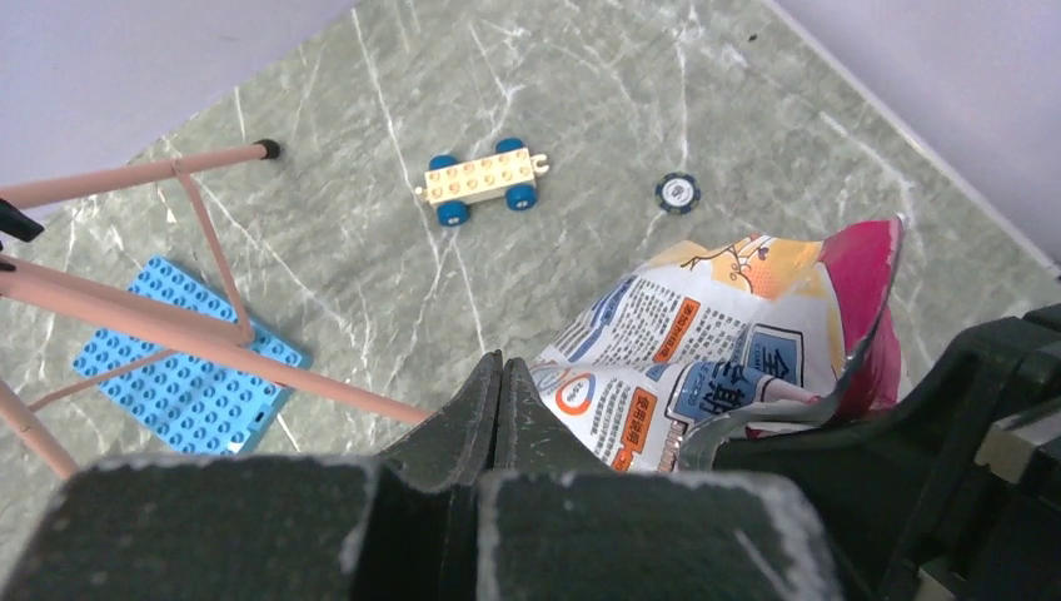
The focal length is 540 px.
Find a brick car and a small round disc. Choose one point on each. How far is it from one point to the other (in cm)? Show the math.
Brick car: pixel (482, 185), depth ~ 47.8 cm
Small round disc: pixel (677, 192), depth ~ 48.3 cm
Difference in the image plane ~ 17.4 cm
Depth difference = 48.3 - 47.8 = 0.5 cm
Total distance = sqrt(difference in the image plane**2 + depth difference**2) = sqrt(17.4**2 + 0.5**2) = 17.4 cm
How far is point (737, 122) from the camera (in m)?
0.495
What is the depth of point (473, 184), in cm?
47.8
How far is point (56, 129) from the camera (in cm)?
50.2
